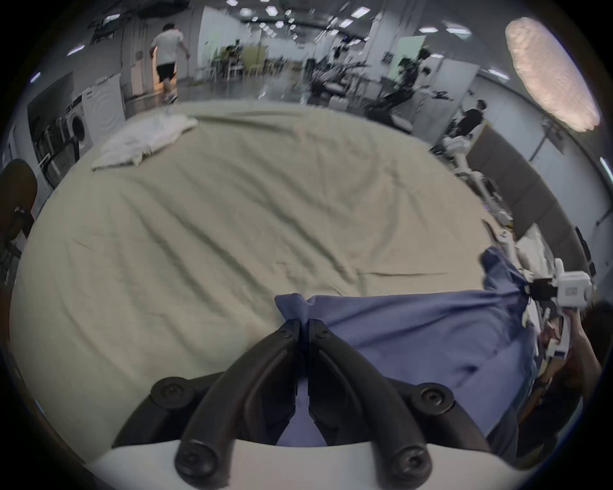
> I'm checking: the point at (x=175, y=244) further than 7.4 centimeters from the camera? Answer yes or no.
yes
